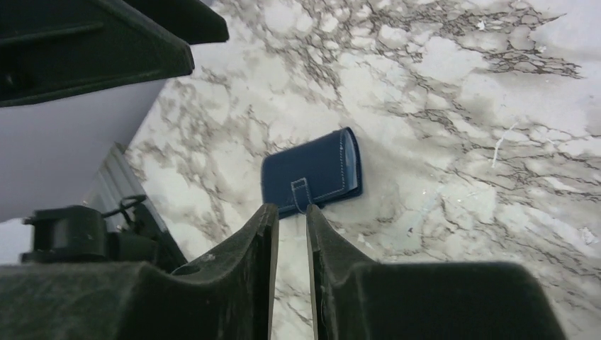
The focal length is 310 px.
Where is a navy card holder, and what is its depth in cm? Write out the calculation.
Position in the image: (312, 173)
Endpoints: (261, 190), (360, 159)
Span in the image = sqrt((360 - 261)**2 + (190 - 159)**2) = 104 px
Real span ~ 10.9 cm
Distance = focal length * real span / span in the image = 310 * 10.9 / 104 = 32.5 cm
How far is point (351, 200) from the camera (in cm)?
30.2
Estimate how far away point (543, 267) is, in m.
0.209
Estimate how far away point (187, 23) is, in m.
0.182
